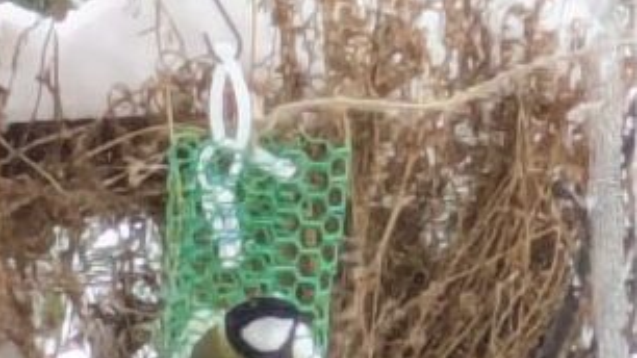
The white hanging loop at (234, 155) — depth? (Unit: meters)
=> ~1.483 m
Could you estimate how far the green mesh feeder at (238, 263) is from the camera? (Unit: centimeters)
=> ~149.4 cm
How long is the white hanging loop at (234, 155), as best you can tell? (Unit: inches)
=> ~4.1 in
